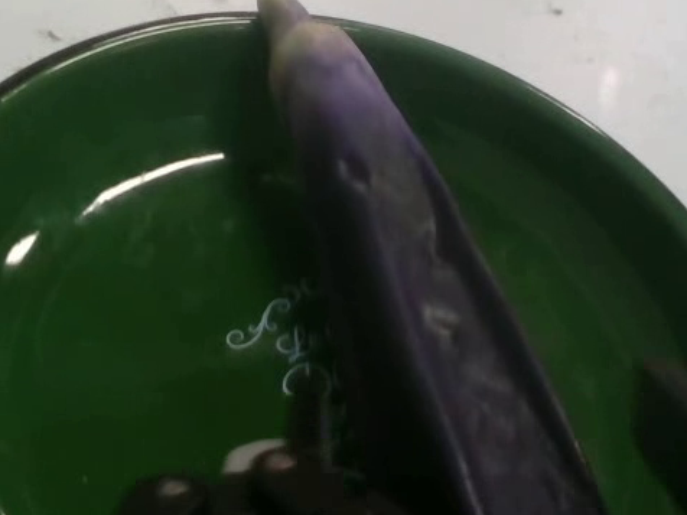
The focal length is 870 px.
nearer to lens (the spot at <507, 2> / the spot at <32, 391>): The spot at <32, 391>.
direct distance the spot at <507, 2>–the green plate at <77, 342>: 24 cm.
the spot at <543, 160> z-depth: 27 cm.
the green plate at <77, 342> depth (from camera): 21 cm.
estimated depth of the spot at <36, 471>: 19 cm.
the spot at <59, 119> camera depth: 23 cm.
